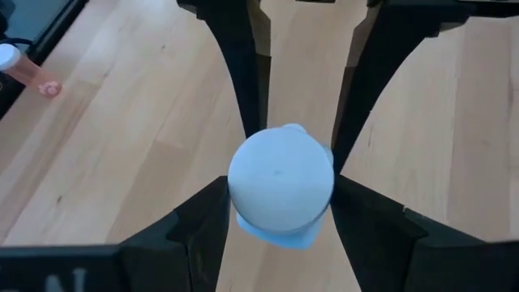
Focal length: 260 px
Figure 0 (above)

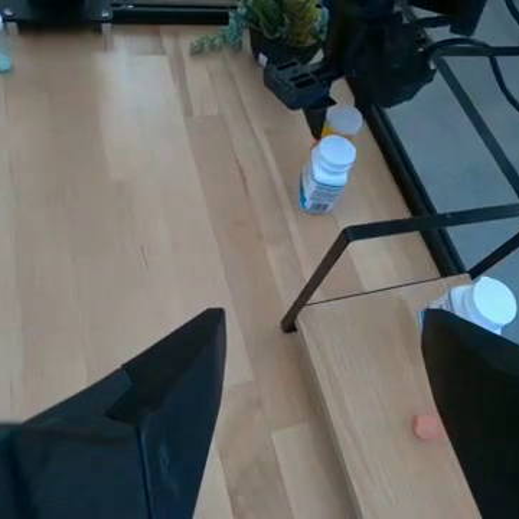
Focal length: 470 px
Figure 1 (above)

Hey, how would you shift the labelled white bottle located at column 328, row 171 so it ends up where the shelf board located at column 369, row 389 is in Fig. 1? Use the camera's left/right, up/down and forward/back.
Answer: Right by 27 mm, down by 200 mm, back by 75 mm.
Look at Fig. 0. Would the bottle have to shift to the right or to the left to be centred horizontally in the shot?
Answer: Right.
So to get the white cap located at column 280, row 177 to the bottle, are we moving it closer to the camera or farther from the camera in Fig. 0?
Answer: Farther.
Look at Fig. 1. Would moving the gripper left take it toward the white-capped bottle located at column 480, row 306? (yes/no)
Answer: No.
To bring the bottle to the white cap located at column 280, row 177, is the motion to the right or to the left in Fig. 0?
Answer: Right.
